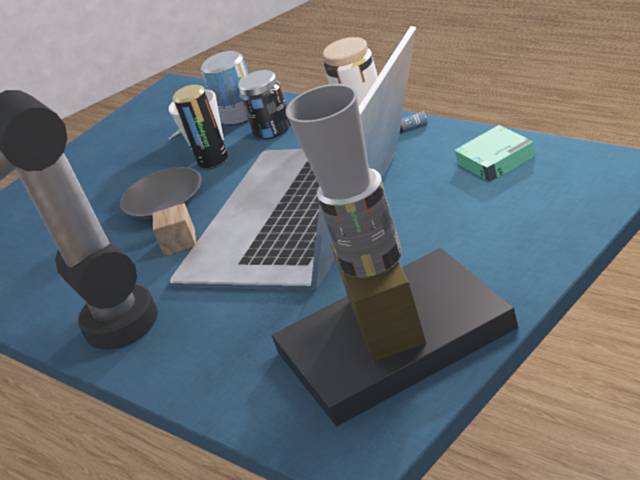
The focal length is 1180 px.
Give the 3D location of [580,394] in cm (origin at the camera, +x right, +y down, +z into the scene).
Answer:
(56.6, 33.6, 256.4)

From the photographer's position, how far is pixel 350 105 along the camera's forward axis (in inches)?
48.66

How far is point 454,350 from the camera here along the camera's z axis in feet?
4.509

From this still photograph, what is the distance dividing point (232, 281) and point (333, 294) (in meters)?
0.156

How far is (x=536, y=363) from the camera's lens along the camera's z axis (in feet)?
8.802

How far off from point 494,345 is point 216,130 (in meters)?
0.715

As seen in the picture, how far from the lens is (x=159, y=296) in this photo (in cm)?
167.1

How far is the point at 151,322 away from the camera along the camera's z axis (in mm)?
1606

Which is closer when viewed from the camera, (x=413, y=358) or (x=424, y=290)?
(x=413, y=358)

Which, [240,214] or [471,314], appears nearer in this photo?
[471,314]

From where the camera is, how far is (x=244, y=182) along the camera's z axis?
185.0cm

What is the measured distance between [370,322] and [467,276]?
17.8 cm

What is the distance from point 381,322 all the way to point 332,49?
0.663 meters

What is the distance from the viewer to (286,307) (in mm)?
1566

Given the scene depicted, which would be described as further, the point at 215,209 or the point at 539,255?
the point at 215,209

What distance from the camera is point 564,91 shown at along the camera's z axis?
12.026 feet

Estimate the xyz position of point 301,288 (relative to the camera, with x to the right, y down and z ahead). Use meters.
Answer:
(-0.025, 0.065, 1.583)

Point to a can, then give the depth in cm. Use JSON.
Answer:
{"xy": [362, 230], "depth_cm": 131.3}
